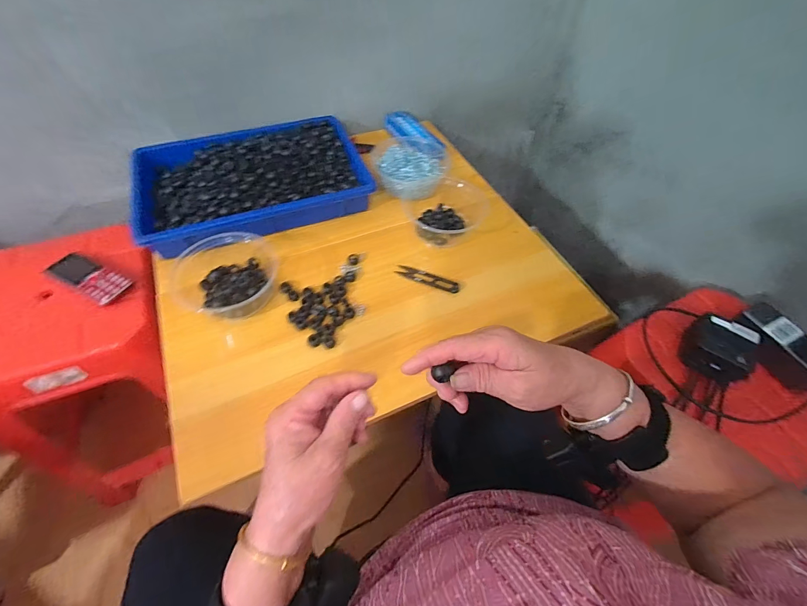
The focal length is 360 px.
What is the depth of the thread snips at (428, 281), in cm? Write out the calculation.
Edge pixels: (396, 268), (460, 289)
Physical size across the line of sight: about 10.3 cm
Size in pixels = sqrt((460 - 396)^2 + (289 - 268)^2) = 67 px
Distance = focal length * physical size / size in pixels = 360 * 10.3 / 67 = 55.3 cm
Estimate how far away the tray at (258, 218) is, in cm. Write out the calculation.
Edge pixels: (130, 220), (365, 163)
Physical size across the line of sight: about 42.0 cm
Size in pixels = sqrt((365 - 130)^2 + (220 - 163)^2) = 242 px
Distance = focal length * physical size / size in pixels = 360 * 42.0 / 242 = 62.5 cm
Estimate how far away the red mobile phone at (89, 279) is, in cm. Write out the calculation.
Edge pixels: (60, 259), (122, 296)
Physical size across the line of sight: about 11.2 cm
Size in pixels = sqrt((122 - 60)^2 + (296 - 259)^2) = 72 px
Distance = focal length * physical size / size in pixels = 360 * 11.2 / 72 = 56.0 cm
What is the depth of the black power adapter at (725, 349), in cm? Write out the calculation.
Edge pixels: (684, 333), (755, 365)
Physical size across the line of sight: about 11.6 cm
Size in pixels = sqrt((755 - 684)^2 + (365 - 333)^2) = 78 px
Distance = focal length * physical size / size in pixels = 360 * 11.6 / 78 = 53.5 cm
